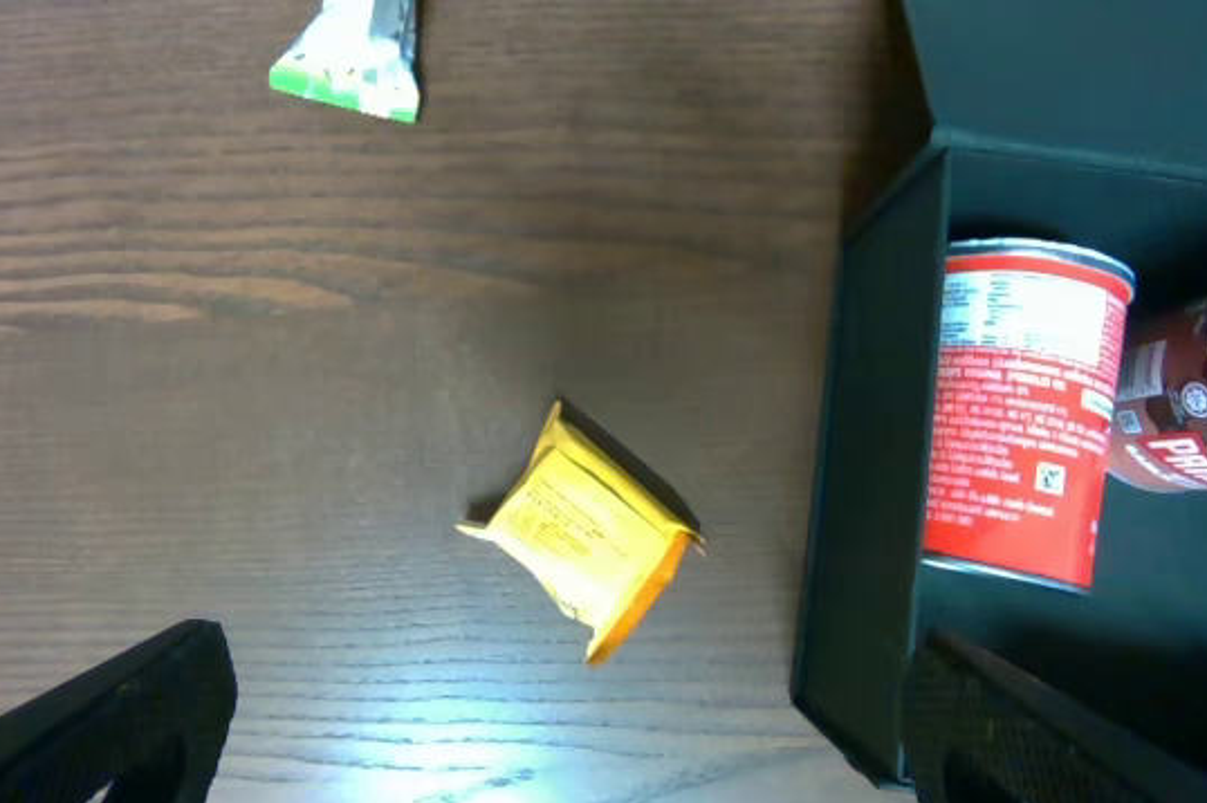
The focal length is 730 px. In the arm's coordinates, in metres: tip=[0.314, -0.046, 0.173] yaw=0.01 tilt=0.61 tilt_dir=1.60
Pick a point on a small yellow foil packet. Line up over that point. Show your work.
Small yellow foil packet: at (588, 530)
Going straight down, the gripper lands at: (561, 573)
Error right in the image ≈ 0.009 m
Error up in the image ≈ 0.015 m
Image right, in the arm's axes = (cos(yaw), sin(yaw)) = (cos(0.01), sin(0.01)) = (1.000, 0.010)
Image up, in the arm's axes = (-sin(yaw), cos(yaw)) = (-0.010, 1.000)
Move = error right × image right + error up × image up = 0.009 × (1.000, 0.010) + 0.015 × (-0.010, 1.000) = (0.009, 0.015) m
Goal = tip + move = (0.314, -0.046) + (0.009, 0.015) = (0.323, -0.031) m
Distance to move = √(0.009² + 0.015²) = 0.017 m
Lined up to begin with (within 0.02 m)? 0.017 < 0.02, so yes
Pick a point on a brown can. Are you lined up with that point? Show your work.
Brown can: at (1192, 440)
Going straight down, the gripper lands at: (561, 573)
Error right in the image ≈ 0.194 m
Error up in the image ≈ 0.044 m
Image right, in the arm's axes = (cos(yaw), sin(yaw)) = (cos(0.01), sin(0.01)) = (1.000, 0.010)
Image up, in the arm's axes = (-sin(yaw), cos(yaw)) = (-0.010, 1.000)
Move = error right × image right + error up × image up = 0.194 × (1.000, 0.010) + 0.044 × (-0.010, 1.000) = (0.194, 0.046) m
Goal = tip + move = (0.314, -0.046) + (0.194, 0.046) = (0.508, 0.000) m
Distance to move = √(0.194² + 0.046²) = 0.199 m
Lined up (within 0.02 m)? 0.199 ≥ 0.02, so no
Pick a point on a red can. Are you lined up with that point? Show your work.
Red can: at (1037, 292)
Going straight down, the gripper lands at: (561, 573)
Error right in the image ≈ 0.143 m
Error up in the image ≈ 0.088 m
Image right, in the arm's axes = (cos(yaw), sin(yaw)) = (cos(0.01), sin(0.01)) = (1.000, 0.010)
Image up, in the arm's axes = (-sin(yaw), cos(yaw)) = (-0.010, 1.000)
Move = error right × image right + error up × image up = 0.143 × (1.000, 0.010) + 0.088 × (-0.010, 1.000) = (0.142, 0.089) m
Goal = tip + move = (0.314, -0.046) + (0.142, 0.089) = (0.456, 0.043) m
Distance to move = √(0.142² + 0.089²) = 0.168 m
Lined up (within 0.02 m)? 0.168 ≥ 0.02, so no
